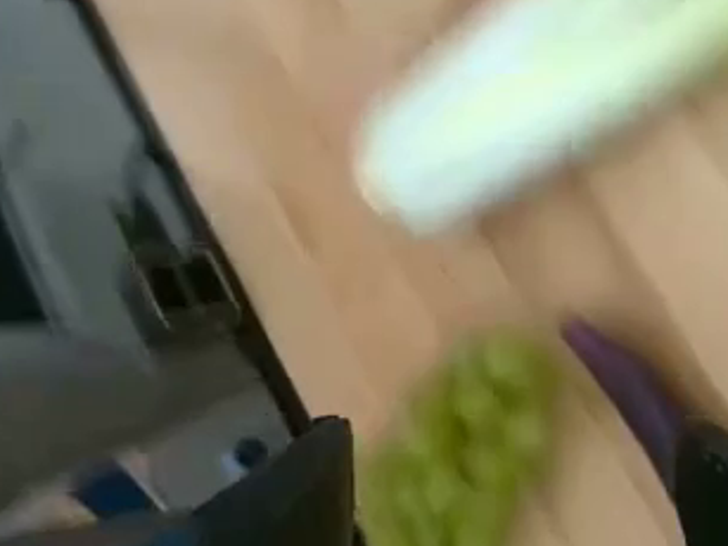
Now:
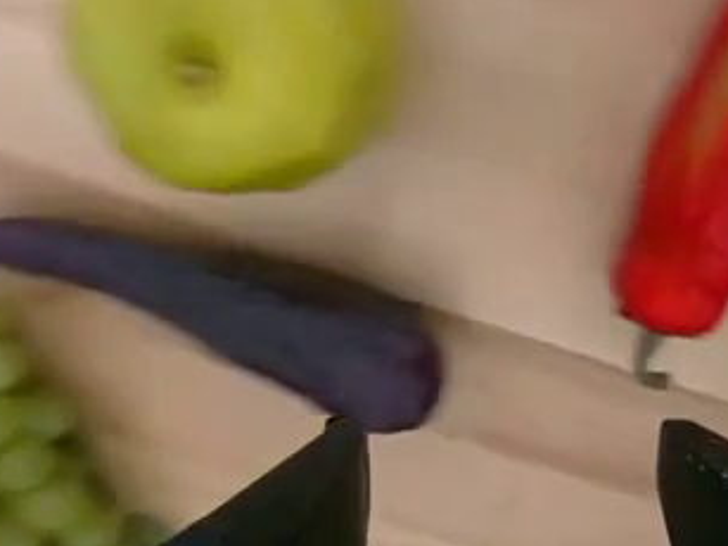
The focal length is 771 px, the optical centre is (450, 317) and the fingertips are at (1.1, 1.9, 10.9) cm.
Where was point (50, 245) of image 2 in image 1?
[638, 389]
